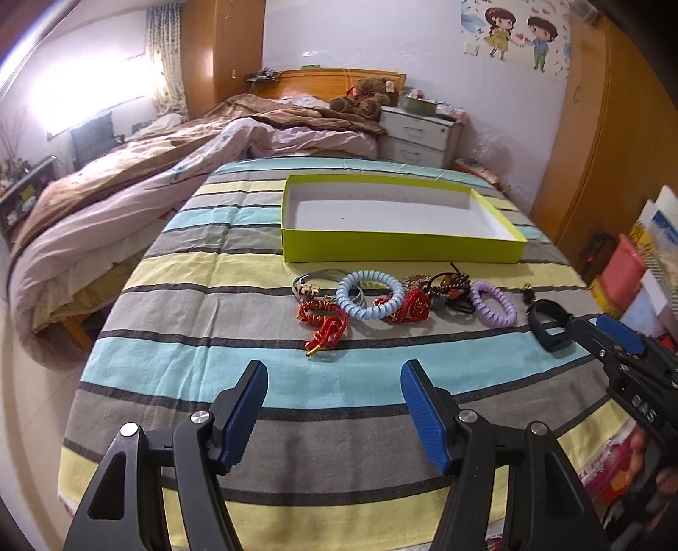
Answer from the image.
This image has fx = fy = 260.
Input: Compare the depth of the spot at (251, 343) and the spot at (313, 126). Which is farther?
Output: spot at (313, 126)
Input: How much larger is the depth of the spot at (344, 269) than that of the spot at (382, 352), in centimetres? Number only.
Output: 5.8
Input: The spot at (429, 109) is it farther from camera than the spot at (184, 153)? True or false?
Output: true
Input: Could you estimate how far the spot at (385, 205) is from the camera, in centimetres? Number only.
Output: 32.8
